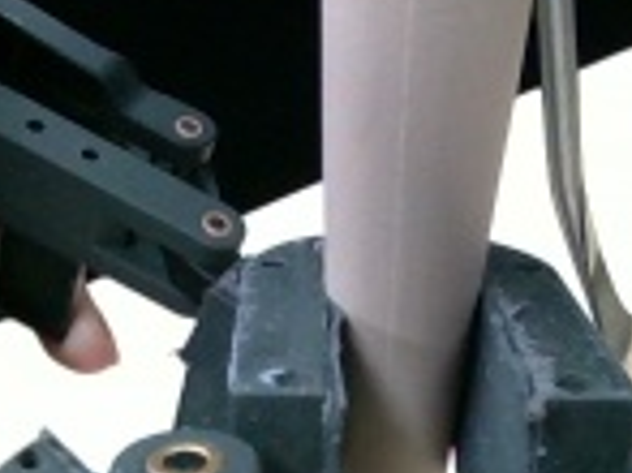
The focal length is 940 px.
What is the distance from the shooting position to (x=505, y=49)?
7.2 centimetres

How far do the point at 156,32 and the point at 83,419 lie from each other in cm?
80.9

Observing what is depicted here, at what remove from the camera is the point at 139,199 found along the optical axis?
154 millimetres

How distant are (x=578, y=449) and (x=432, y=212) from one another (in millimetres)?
22

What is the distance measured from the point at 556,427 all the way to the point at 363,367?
22 millimetres

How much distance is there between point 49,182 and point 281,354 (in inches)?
3.62

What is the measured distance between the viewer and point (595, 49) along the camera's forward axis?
149.6 cm

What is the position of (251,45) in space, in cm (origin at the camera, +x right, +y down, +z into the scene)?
(-8.4, -24.9, 121.8)

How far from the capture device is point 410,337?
8.5 centimetres

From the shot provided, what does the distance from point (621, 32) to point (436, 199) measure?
60.55 inches

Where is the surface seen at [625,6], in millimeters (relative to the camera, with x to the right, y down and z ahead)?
(487, -362, 1480)

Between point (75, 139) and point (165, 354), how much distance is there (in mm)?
313

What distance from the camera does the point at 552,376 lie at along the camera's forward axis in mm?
73

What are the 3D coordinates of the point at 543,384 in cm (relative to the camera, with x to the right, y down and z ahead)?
(1.8, 1.1, 7.2)

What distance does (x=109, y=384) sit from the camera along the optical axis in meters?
0.452

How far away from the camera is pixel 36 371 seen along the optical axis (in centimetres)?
47.0

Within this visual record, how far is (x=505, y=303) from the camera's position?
85 millimetres

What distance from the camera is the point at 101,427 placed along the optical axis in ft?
1.404
